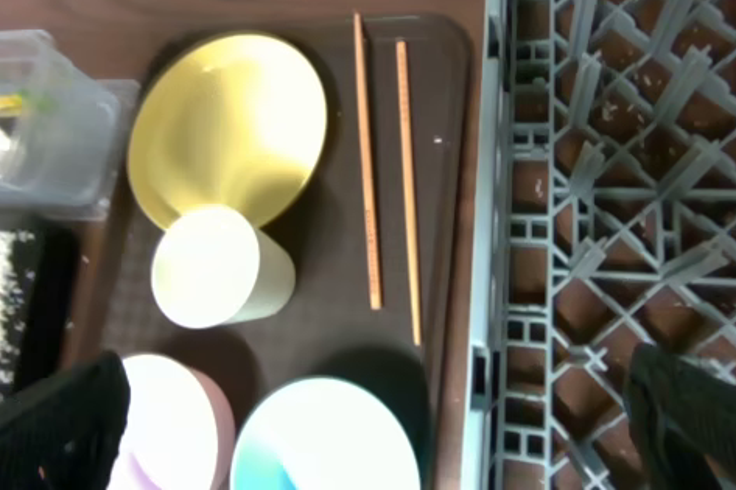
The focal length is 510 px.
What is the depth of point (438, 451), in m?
0.327
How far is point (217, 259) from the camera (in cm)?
32.2
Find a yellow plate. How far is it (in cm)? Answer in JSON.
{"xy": [231, 123], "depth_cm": 44.1}
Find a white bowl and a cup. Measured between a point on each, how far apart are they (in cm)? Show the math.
White bowl: at (324, 441), depth: about 34.3 cm
Cup: at (223, 269), depth: about 31.8 cm
Difference across the image: about 13.5 cm
Depth difference = 34.3 - 31.8 = 2.5 cm
Total distance = sqrt(difference across the image^2 + depth difference^2) = sqrt(13.5^2 + 2.5^2) = 13.7 cm
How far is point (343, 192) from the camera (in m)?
0.395
